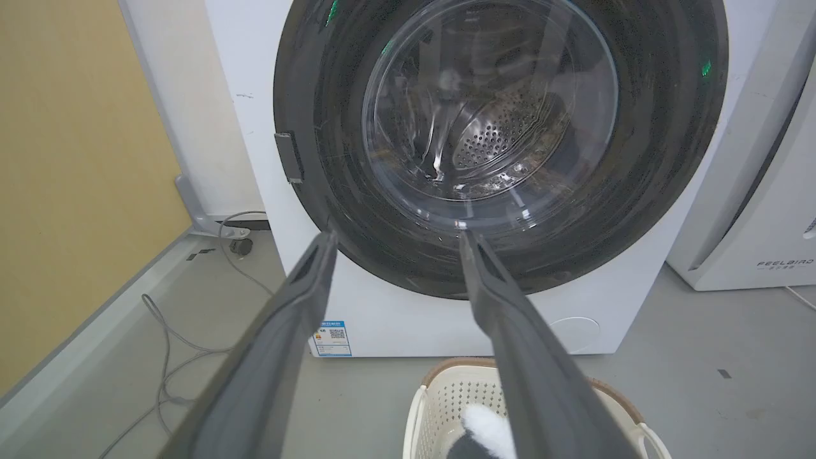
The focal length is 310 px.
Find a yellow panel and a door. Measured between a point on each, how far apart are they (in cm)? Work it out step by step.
Yellow panel: at (69, 178), depth ≈ 66.5 cm
Door: at (656, 159), depth ≈ 35.6 cm
Difference in the image plane ≈ 104.0 cm
Depth difference = 66.5 - 35.6 = 30.9 cm
Distance = sqrt(difference in the image plane^2 + depth difference^2) = sqrt(104.0^2 + 30.9^2) = 108.5 cm
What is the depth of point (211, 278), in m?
0.93
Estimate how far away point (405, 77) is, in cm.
38.3
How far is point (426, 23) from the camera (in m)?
0.34
